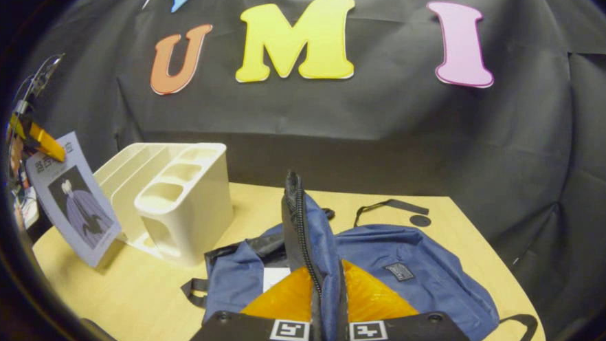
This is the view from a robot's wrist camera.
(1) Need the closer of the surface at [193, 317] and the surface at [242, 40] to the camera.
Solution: surface at [193, 317]
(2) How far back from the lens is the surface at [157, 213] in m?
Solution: 0.266
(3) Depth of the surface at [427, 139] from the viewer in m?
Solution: 0.517
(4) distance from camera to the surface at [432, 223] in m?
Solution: 0.472
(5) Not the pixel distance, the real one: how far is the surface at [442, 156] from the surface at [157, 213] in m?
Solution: 0.648
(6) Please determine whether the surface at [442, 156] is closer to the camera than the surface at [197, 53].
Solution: yes
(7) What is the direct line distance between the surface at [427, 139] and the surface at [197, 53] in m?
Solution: 0.804
